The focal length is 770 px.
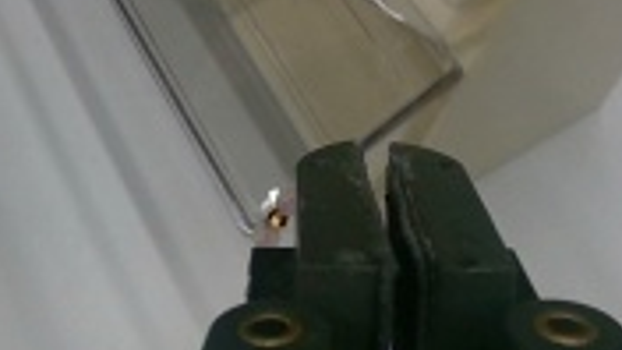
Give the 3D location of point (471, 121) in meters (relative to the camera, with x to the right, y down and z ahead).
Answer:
(0.055, -0.018, 0.266)

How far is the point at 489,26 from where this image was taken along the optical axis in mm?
206

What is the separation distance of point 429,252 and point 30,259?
300 millimetres

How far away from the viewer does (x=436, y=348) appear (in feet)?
0.253

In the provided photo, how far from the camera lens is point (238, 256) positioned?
1.106 feet

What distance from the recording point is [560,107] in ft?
1.021

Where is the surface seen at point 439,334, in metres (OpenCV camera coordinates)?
(0.013, 0.016, 0.077)

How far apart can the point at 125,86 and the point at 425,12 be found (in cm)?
18.8

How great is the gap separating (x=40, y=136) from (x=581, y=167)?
250mm

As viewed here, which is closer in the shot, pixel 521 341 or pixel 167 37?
pixel 521 341

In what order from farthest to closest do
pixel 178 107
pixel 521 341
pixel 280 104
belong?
pixel 280 104, pixel 178 107, pixel 521 341

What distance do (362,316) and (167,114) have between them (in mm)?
299

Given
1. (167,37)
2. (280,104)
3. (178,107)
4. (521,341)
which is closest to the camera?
(521,341)

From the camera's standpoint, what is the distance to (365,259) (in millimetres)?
79

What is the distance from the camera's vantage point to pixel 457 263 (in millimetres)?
77

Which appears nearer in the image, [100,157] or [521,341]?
[521,341]

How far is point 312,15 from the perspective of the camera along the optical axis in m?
0.368

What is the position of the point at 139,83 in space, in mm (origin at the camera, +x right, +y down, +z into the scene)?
(-83, -45, 373)

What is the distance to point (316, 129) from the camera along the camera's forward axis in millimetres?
350

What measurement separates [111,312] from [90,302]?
0.036 feet

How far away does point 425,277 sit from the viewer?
0.078 m

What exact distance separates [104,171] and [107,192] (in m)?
0.011
